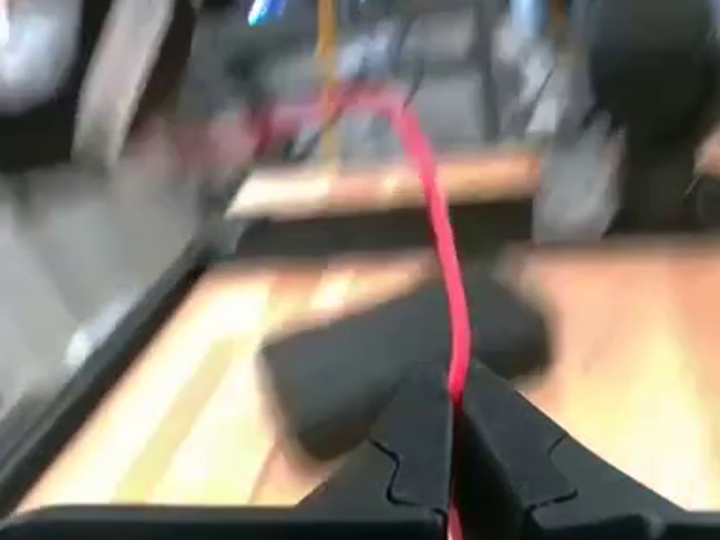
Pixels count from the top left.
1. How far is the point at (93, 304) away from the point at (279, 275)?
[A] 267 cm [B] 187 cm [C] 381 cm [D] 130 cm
B
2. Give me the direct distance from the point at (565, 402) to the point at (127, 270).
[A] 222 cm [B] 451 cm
A
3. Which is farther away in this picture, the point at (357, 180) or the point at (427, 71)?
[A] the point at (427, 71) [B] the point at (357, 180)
A
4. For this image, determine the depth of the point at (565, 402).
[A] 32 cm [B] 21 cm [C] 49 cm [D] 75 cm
A
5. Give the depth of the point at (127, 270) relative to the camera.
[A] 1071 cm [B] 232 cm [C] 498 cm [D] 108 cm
B
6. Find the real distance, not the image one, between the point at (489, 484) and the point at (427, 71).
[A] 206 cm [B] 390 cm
A
